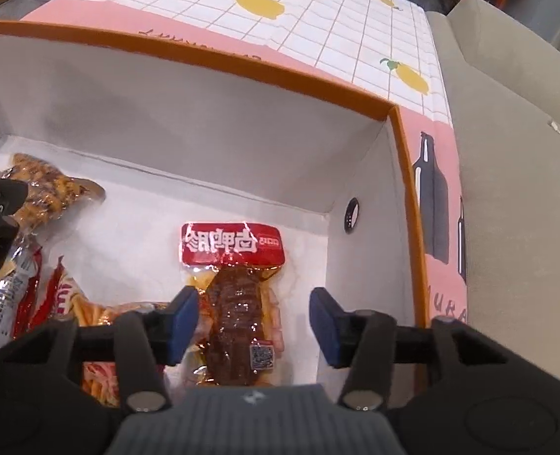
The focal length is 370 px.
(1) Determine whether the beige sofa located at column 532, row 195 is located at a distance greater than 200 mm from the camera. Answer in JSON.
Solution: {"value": true}
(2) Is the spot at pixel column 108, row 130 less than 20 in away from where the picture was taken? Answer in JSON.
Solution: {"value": true}
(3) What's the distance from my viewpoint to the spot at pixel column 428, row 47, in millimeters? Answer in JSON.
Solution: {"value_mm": 560}
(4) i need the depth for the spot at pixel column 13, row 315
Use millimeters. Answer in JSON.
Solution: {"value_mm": 169}
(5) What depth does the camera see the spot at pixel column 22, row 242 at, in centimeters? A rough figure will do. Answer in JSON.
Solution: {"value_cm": 18}
